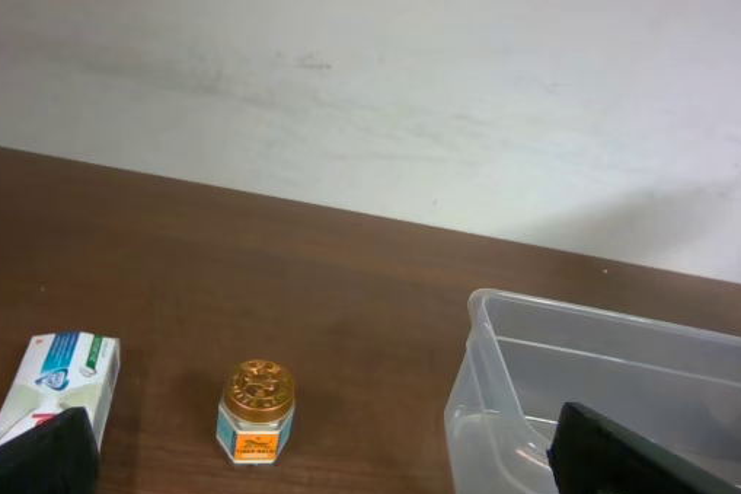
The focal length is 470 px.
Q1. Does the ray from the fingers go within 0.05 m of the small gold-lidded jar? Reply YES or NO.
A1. NO

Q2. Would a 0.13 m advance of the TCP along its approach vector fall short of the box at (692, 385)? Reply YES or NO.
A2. YES

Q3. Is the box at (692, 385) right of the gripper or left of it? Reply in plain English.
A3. That's right.

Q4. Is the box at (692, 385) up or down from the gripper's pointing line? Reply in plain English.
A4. It's down.

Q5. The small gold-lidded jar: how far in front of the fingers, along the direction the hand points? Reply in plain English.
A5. Roughly 0.126 m.

